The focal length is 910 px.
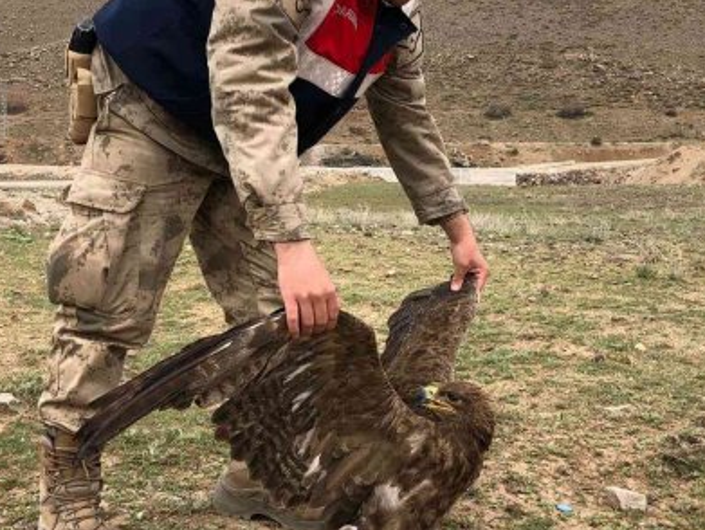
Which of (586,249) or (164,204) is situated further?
(586,249)

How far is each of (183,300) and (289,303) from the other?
5.42 meters

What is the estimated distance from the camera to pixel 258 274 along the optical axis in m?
3.44

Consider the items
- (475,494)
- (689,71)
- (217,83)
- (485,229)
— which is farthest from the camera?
(689,71)

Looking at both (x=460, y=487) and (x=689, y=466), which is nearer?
(x=460, y=487)

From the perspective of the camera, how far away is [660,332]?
6193 millimetres

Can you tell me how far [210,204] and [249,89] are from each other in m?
0.95

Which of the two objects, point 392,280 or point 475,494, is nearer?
point 475,494

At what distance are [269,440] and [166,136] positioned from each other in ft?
3.42

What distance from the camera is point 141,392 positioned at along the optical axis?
2.64 m

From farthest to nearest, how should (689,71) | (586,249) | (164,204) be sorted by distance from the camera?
(689,71), (586,249), (164,204)

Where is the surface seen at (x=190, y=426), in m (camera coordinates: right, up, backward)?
(-0.78, -0.77, -4.42)

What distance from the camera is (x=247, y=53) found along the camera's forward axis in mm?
2547

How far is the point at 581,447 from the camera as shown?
163 inches

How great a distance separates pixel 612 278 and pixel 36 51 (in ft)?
191

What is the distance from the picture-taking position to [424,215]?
366cm

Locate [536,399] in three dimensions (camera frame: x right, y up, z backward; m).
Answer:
(0.96, -0.70, -4.78)

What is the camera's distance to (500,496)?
3.65m

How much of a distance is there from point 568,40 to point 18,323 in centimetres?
5148

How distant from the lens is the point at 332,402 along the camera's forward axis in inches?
113

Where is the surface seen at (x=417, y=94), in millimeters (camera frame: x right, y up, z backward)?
(254, 668, -3533)

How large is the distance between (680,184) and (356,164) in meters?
13.6

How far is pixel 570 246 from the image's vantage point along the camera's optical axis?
34.8ft
